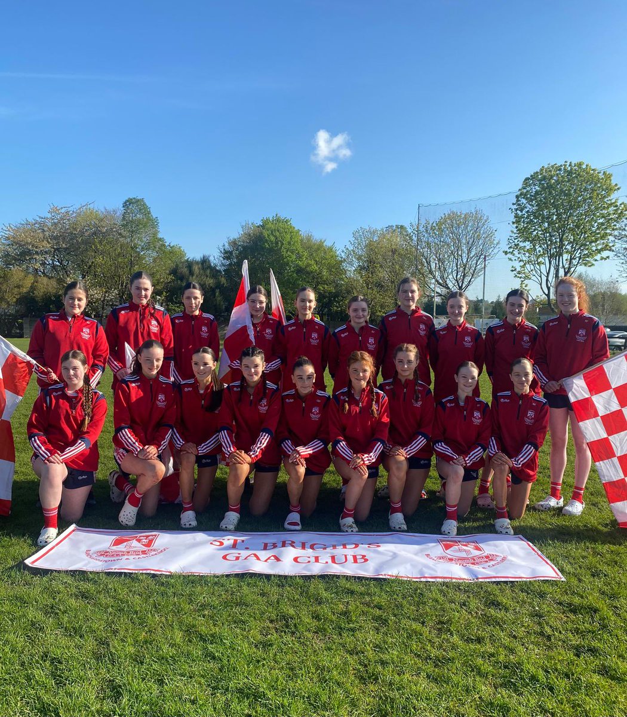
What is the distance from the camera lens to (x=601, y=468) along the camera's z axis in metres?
4.32

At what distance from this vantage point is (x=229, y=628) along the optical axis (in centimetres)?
279

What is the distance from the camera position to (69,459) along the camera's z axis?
13.7 feet

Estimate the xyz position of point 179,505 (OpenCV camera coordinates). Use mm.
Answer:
(-1311, 1434, 4867)

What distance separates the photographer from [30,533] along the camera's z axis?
4.06 metres

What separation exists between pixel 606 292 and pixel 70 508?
2177 centimetres

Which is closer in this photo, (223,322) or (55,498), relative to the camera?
(55,498)

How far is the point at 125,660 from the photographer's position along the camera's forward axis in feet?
8.18

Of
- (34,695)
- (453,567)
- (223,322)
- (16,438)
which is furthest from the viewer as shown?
(223,322)

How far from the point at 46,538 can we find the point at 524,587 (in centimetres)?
352

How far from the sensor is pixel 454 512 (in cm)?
427

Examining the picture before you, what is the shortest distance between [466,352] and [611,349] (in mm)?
25379

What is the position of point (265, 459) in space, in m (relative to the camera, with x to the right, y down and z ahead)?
(-0.44, 0.92, 4.56)

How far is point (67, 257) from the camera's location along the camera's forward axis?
136 feet

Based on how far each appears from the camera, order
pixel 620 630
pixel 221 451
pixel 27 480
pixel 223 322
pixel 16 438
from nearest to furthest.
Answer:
pixel 620 630, pixel 221 451, pixel 27 480, pixel 16 438, pixel 223 322

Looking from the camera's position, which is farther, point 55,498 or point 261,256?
point 261,256

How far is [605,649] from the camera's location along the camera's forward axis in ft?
8.71

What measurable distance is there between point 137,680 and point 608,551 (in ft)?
11.3

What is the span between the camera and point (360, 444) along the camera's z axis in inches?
179

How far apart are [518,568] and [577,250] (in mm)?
24622

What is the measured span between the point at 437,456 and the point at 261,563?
6.24 feet

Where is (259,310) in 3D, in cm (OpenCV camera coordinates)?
(-58, -52, 536)

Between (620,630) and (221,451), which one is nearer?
(620,630)
